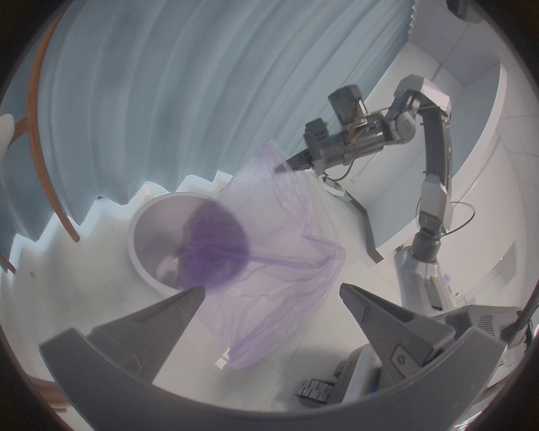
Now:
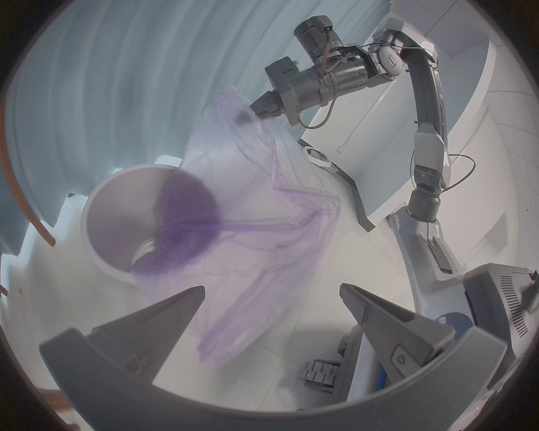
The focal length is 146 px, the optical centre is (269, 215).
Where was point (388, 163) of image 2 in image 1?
[400, 195]
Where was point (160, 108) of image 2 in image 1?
[195, 133]
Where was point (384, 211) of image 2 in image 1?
[393, 244]
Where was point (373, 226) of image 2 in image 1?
[381, 258]
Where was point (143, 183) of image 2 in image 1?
[181, 206]
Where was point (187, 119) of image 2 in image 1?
[217, 145]
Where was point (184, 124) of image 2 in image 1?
[214, 150]
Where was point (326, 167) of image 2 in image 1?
[340, 196]
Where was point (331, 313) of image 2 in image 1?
[332, 339]
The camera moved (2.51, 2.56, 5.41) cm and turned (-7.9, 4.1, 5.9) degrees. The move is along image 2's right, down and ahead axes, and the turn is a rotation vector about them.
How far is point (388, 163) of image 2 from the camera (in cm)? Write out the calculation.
Same point in image 1: (400, 195)
Lens distortion: too large to triangulate
Estimated depth ≈ 129.6 cm
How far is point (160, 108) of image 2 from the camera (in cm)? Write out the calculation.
Same point in image 1: (195, 133)
Lens distortion: too large to triangulate
Estimated depth ≈ 34.7 cm
